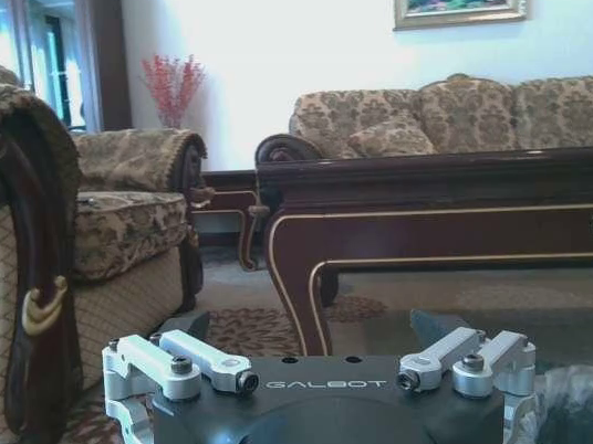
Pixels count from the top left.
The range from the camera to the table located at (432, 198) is 32.2 inches.
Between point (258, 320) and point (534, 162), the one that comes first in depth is point (534, 162).
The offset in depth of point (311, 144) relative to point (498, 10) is -25.6 inches.
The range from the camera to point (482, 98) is 97.0 inches.
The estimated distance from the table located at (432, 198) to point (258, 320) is 32.3 inches.
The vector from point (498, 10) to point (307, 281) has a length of 101.4 inches.
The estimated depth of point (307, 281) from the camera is 34.0 inches.
